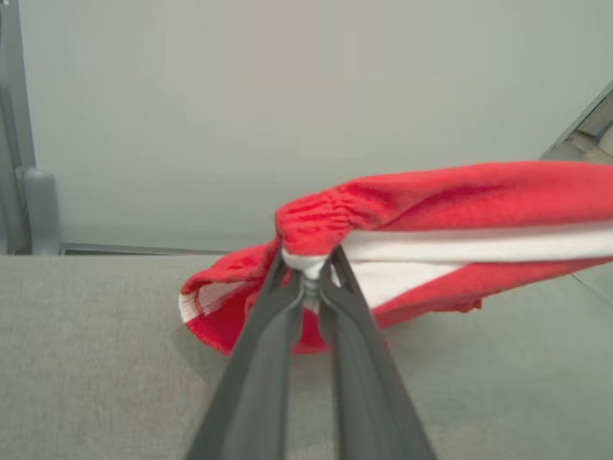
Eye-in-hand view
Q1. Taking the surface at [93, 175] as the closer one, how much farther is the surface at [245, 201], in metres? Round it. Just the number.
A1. 0.12

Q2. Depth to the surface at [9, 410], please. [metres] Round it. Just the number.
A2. 0.18

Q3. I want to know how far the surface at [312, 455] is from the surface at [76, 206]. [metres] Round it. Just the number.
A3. 0.50

